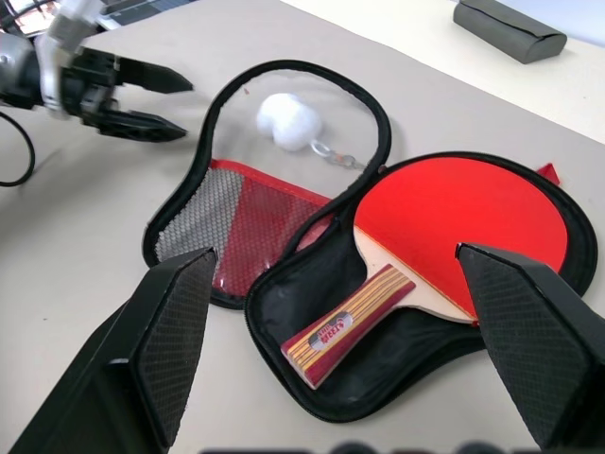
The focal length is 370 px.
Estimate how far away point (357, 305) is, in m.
0.24
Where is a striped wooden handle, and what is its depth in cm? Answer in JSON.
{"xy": [316, 350], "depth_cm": 22.7}
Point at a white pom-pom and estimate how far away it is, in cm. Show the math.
Position in the image: (285, 118)
Endpoints: (262, 102), (311, 140)
Span in pixels = √((311 - 262)² + (140 - 102)²) = 62 px
Actual span ≈ 6.1 cm
Depth = focal length × actual span / span in pixels = 370 × 6.1 / 62 = 36.4 cm
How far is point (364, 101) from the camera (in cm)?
40.4
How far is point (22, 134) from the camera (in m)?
0.41
